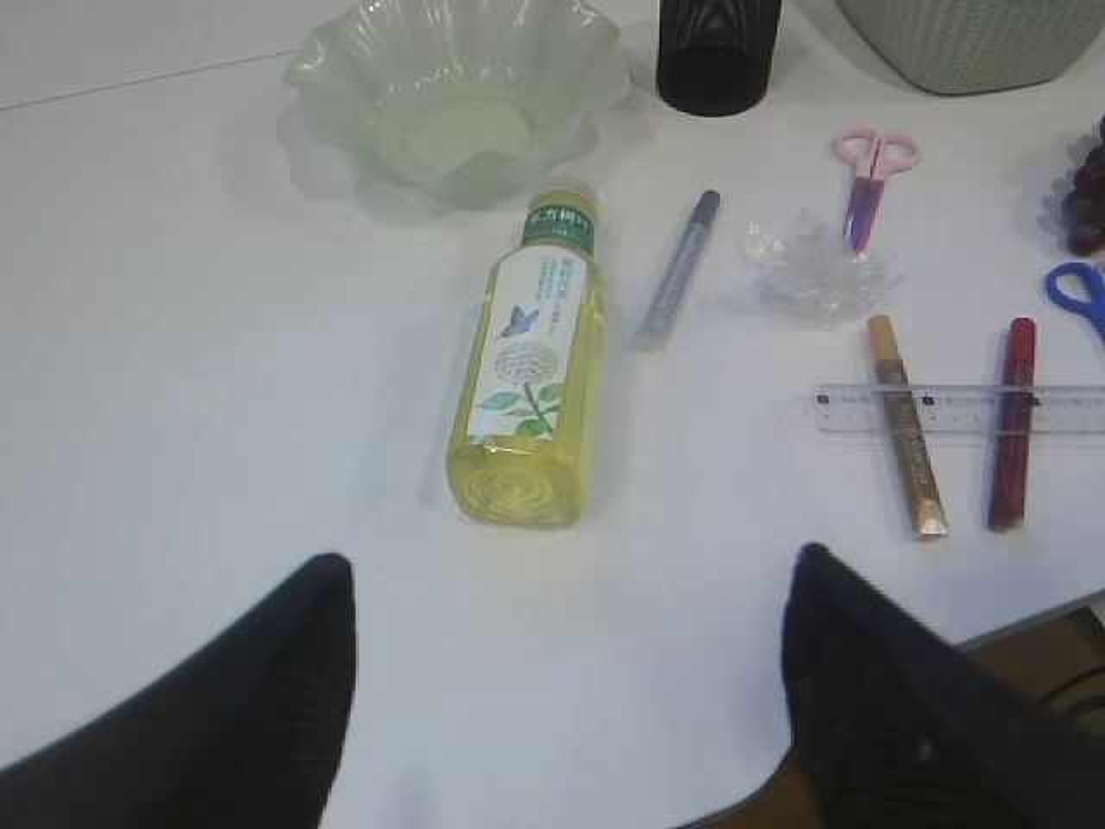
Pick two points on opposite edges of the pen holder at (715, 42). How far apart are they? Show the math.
Actual size ≈ 7.5 cm
Edges: (658, 57), (770, 57)
Size in pixels = 770 - 658 = 112 px
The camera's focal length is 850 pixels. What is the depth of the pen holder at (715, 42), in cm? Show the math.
Depth = focal length * actual size / size in pixels = 850 * 7.5 / 112 = 56.9 cm
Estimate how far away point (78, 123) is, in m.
0.612
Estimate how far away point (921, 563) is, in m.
0.378
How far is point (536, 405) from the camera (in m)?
0.364
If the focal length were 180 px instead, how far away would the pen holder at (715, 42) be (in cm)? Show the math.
Depth = focal length * actual size / size in pixels = 180 * 7.5 / 112 = 12.1 cm
